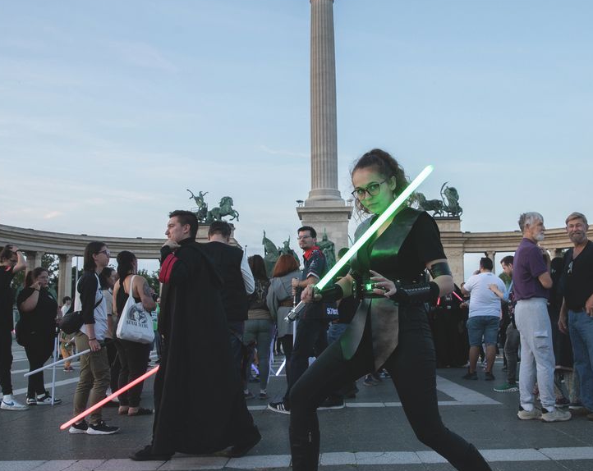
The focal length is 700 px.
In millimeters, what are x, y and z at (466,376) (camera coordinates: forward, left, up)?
(11866, -2922, -2415)

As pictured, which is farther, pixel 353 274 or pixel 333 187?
pixel 333 187

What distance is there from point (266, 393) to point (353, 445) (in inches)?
188

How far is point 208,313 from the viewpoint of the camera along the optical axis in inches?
224

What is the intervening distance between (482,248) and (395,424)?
49419mm

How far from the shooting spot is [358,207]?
3989mm

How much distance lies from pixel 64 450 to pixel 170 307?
166cm

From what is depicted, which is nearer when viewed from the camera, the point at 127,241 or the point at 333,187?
the point at 333,187

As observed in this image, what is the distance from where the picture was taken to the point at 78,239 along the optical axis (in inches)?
2255

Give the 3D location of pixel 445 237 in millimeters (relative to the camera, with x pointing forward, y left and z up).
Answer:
(53183, -11460, -163)

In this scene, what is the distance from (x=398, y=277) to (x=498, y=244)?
174ft

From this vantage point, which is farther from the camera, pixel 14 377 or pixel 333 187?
pixel 333 187

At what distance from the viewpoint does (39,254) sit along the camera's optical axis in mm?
55020

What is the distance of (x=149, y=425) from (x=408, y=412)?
15.9 ft

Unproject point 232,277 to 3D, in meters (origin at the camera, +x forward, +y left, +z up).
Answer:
(8.00, 0.74, -0.48)

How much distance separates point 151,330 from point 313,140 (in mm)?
28083

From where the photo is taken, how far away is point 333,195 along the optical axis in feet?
113

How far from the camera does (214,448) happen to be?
5408 mm

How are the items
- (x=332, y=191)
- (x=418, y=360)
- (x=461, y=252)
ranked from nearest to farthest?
(x=418, y=360)
(x=332, y=191)
(x=461, y=252)

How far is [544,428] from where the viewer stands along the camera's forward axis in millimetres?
6599

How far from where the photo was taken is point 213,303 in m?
5.74

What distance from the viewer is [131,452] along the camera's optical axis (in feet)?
19.7

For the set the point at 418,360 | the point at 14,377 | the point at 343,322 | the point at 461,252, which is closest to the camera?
the point at 418,360
